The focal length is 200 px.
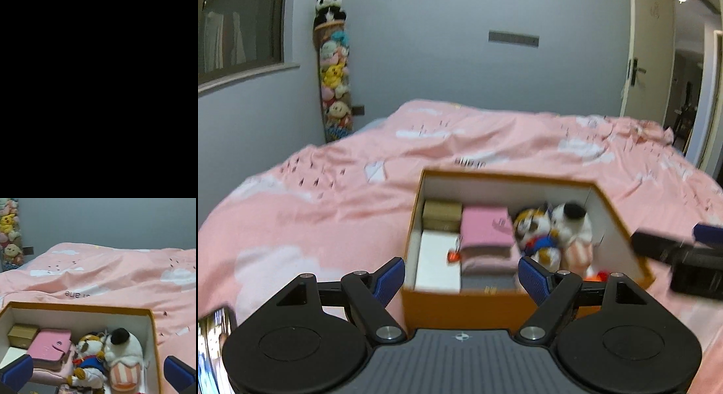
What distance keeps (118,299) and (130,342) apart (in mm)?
250

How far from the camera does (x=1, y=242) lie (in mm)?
1940

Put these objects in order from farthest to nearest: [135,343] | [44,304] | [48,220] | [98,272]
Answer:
[48,220]
[98,272]
[44,304]
[135,343]

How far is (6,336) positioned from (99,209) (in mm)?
1798

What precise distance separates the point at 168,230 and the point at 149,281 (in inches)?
56.97

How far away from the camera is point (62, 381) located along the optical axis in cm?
32.9

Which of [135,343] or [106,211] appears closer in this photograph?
[135,343]

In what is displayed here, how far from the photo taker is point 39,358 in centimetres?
33.9

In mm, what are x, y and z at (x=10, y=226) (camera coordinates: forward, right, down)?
(1883, -896, -727)

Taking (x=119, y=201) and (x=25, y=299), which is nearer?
(x=25, y=299)

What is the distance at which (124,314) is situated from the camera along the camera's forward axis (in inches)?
15.19

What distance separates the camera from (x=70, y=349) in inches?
15.60

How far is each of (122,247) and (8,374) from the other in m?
2.028

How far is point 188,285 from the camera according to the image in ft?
2.190

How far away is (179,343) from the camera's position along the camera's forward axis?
1.208 ft

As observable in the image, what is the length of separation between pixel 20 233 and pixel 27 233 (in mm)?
74

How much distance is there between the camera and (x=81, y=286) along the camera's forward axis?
0.686m

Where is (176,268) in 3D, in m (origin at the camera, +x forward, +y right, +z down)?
(0.745, 0.302, -0.111)

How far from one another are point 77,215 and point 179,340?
1.851m

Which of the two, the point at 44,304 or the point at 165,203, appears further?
the point at 165,203

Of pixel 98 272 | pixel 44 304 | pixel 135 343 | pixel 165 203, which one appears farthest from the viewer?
pixel 165 203

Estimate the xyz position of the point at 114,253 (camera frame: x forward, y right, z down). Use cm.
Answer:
(80.4, 6.6, -17.2)

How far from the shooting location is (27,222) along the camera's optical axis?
2.022 meters
